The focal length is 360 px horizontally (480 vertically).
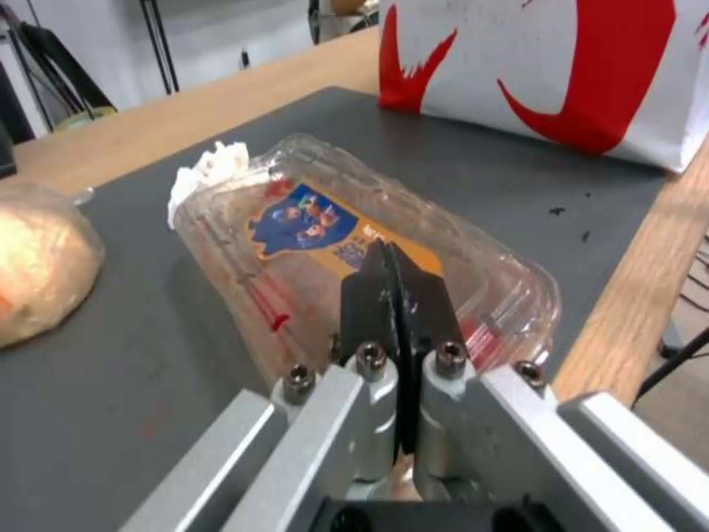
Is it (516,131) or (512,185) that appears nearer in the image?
(512,185)

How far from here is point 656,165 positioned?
25.6 centimetres

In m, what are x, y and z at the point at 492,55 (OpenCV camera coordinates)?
(0.110, -0.126, 0.282)

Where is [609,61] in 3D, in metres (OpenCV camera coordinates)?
(0.170, -0.103, 0.236)

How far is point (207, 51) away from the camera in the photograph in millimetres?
2696

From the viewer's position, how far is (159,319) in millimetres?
207

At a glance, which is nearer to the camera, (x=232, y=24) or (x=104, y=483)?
(x=104, y=483)

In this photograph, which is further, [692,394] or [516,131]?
[692,394]

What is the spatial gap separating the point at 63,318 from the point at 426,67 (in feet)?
1.05

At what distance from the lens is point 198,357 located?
0.604ft

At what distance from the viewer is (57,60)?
1676 mm

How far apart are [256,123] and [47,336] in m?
0.28

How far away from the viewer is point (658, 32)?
0.718ft

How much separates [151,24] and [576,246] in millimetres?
2589

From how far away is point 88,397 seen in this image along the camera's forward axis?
0.17 metres

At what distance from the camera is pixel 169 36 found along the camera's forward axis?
248.3 centimetres

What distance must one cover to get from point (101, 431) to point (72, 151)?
414 millimetres

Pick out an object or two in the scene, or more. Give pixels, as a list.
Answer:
- tray (309,244)
